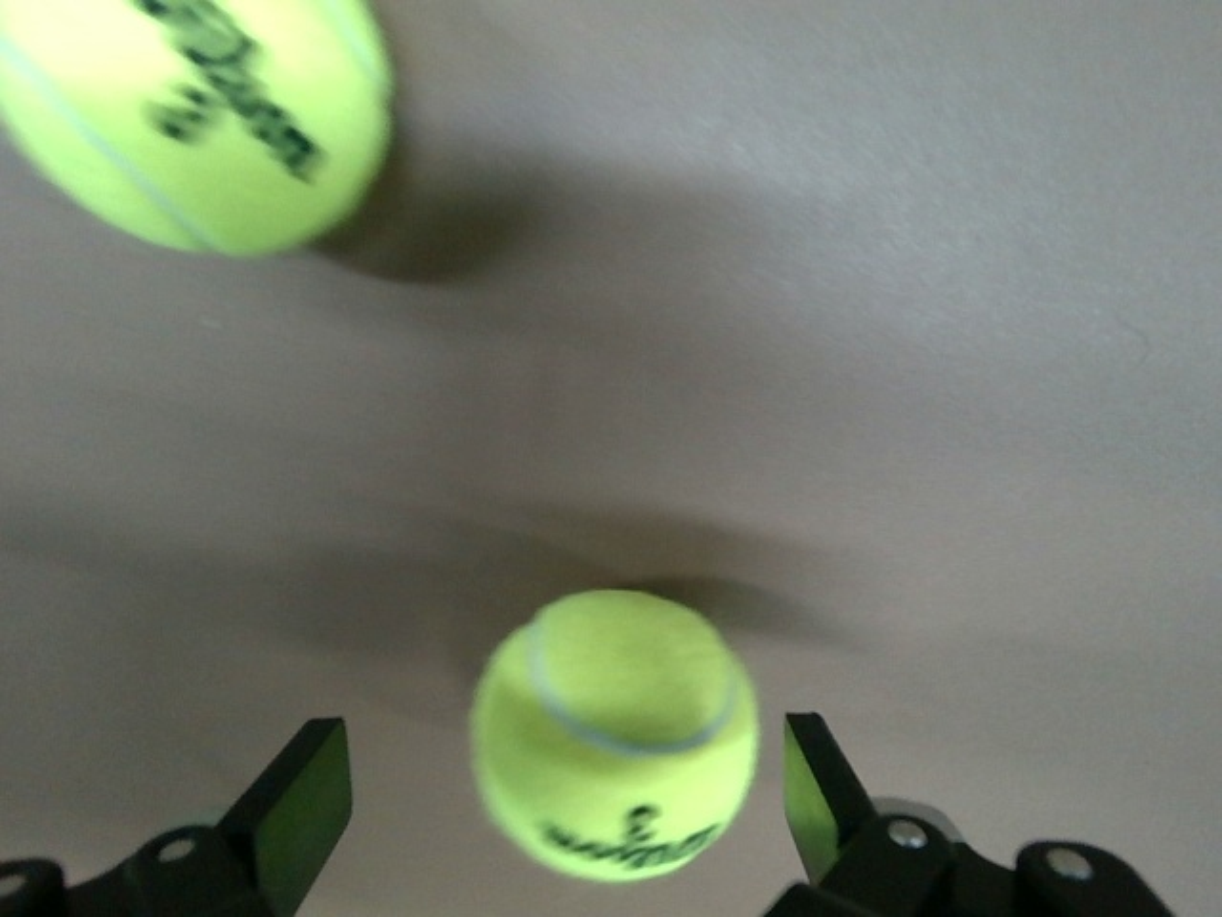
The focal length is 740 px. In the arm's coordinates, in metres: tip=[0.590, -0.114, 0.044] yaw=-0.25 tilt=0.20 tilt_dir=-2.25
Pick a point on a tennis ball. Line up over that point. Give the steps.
Tennis ball: pixel (615, 732)
Where the gripper would land: (566, 730)
Offset right in the image ≈ 0.012 m
Offset up in the image ≈ 0.005 m
Image right, in the arm's axes = (cos(yaw), sin(yaw)) = (cos(-0.25), sin(-0.25)) = (0.969, -0.247)
Image up, in the arm's axes = (-sin(yaw), cos(yaw)) = (0.247, 0.969)
Move = offset right × image right + offset up × image up = 0.012 × (0.969, -0.247) + 0.005 × (0.247, 0.969) = (0.013, 0.002) m
Goal = tip + move = (0.590, -0.114) + (0.013, 0.002) = (0.603, -0.112) m
Distance to move = √(0.013² + 0.002²) = 0.013 m
Lined up already (within 0.02 m)? 0.013 < 0.02, so yes
